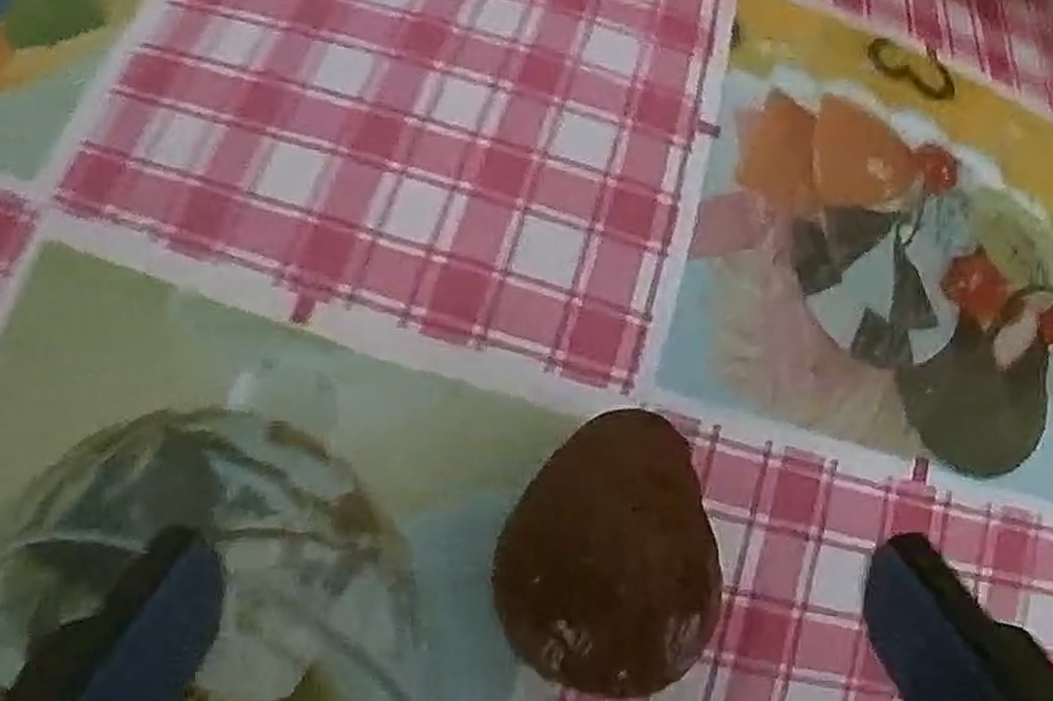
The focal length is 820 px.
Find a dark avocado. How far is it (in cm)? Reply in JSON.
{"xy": [606, 551], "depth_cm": 10.9}
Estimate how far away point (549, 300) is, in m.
0.150
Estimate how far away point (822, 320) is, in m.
0.156
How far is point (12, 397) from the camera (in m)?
0.128
